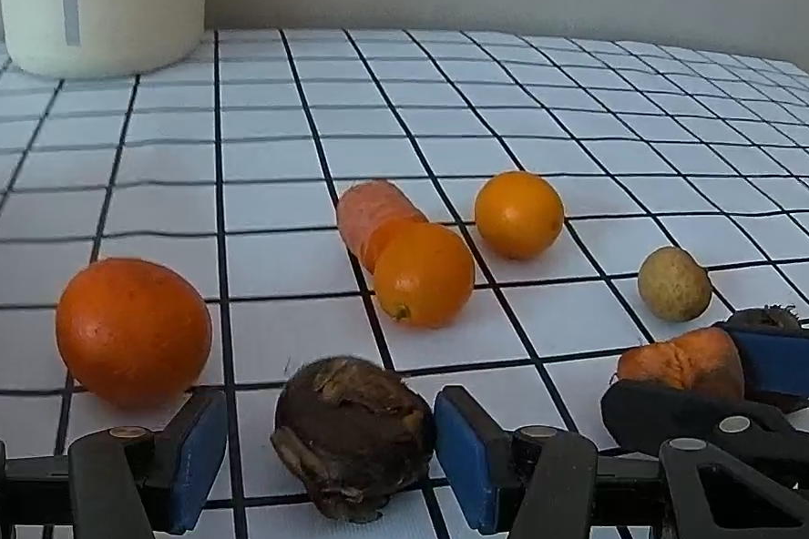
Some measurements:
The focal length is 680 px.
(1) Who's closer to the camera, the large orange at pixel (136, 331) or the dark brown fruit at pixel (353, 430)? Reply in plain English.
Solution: Depth-wise, of the large orange at pixel (136, 331) and the dark brown fruit at pixel (353, 430), the nearer is the dark brown fruit.
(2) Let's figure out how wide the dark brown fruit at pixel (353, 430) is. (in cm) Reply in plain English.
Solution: The width of the dark brown fruit at pixel (353, 430) is 3.2cm.
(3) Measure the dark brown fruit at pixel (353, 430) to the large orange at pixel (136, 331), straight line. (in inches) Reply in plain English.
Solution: The estimated distance from the large orange at pixel (136, 331) to the dark brown fruit at pixel (353, 430) is 2.4in.
